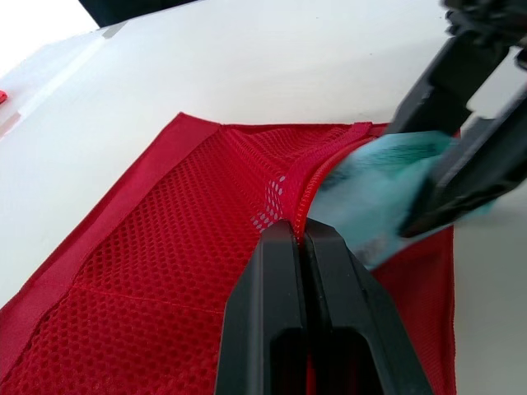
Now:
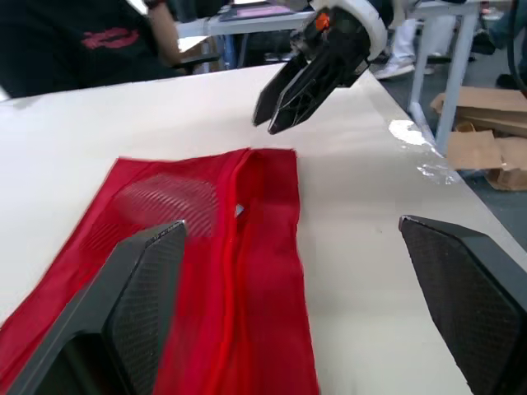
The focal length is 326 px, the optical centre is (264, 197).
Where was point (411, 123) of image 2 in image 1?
out of view
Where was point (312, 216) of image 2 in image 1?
hidden
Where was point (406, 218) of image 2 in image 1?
on the gripper
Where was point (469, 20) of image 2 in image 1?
out of view
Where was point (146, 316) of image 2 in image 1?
on the gripper
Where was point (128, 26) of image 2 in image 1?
out of view
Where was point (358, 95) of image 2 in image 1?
out of view
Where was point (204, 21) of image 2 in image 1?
out of view
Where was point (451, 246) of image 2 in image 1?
on the gripper
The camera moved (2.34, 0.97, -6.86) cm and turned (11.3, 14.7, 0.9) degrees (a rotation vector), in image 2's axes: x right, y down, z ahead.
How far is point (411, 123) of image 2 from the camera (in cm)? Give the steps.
Same point in image 1: out of view, so can't triangulate
Depth by eye ≈ 32.7 cm
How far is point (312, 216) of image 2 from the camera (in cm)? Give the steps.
Same point in image 1: hidden, so can't triangulate
Depth by eye ≈ 23.5 cm
